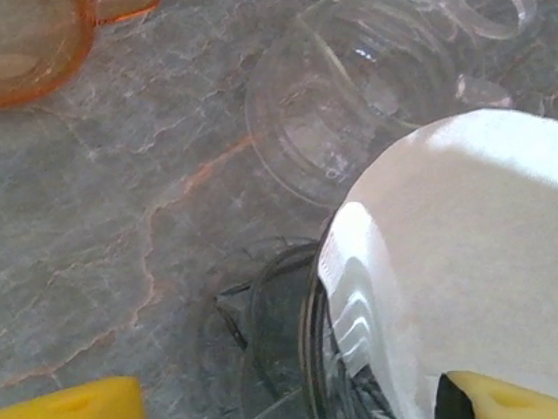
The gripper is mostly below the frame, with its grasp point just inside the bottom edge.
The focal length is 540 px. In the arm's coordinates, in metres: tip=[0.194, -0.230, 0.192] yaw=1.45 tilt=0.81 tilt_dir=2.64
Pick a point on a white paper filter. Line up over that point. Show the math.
White paper filter: at (509, 242)
Where the gripper would land: (154, 376)
Offset right in the image ≈ 0.071 m
Offset up in the image ≈ 0.037 m
Image right, in the arm's axes = (cos(yaw), sin(yaw)) = (cos(1.45), sin(1.45)) = (0.121, 0.993)
Image up, in the arm's axes = (-sin(yaw), cos(yaw)) = (-0.993, 0.121)
Move = offset right × image right + offset up × image up = 0.071 × (0.121, 0.993) + 0.037 × (-0.993, 0.121) = (-0.028, 0.075) m
Target = tip + move = (0.194, -0.230) + (-0.028, 0.075) = (0.166, -0.155) m
Distance to move = √((-0.028)² + 0.075²) = 0.080 m
Already lined up (within 0.02 m)? 0.080 ≥ 0.02, so no
